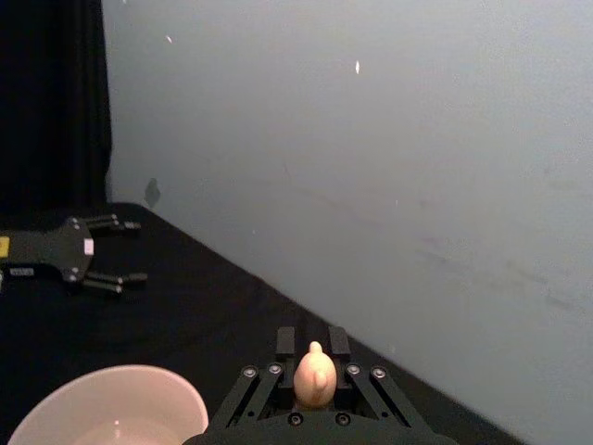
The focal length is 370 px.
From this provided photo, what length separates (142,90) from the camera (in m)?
0.792

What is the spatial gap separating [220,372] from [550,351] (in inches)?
14.24

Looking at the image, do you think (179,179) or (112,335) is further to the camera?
(179,179)

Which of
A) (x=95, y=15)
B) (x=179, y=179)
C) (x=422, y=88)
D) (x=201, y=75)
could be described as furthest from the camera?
(x=95, y=15)

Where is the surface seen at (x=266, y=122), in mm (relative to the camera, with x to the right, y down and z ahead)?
(-44, -158, 576)

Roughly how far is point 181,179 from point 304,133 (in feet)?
1.103

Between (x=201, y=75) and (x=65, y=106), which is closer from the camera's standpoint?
(x=201, y=75)

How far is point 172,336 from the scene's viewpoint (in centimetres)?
47.4

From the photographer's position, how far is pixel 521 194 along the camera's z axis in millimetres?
369

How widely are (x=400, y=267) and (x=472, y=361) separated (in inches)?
5.35

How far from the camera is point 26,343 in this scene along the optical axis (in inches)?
16.66

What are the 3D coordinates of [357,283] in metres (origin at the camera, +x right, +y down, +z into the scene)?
(0.089, 0.086, 0.517)

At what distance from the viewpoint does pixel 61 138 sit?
0.879 meters

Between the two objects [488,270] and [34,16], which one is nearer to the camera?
[488,270]

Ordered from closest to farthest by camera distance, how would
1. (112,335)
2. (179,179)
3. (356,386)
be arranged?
(356,386), (112,335), (179,179)

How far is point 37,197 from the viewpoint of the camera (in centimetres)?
88.7

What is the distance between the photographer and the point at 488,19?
14.18 inches

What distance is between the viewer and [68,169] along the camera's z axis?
896 millimetres

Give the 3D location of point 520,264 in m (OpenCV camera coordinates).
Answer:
(0.237, 0.044, 0.380)

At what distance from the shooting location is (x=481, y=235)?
40.0cm

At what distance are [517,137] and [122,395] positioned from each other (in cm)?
44.2

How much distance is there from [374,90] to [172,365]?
1.358 ft

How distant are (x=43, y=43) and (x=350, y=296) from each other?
0.863 metres
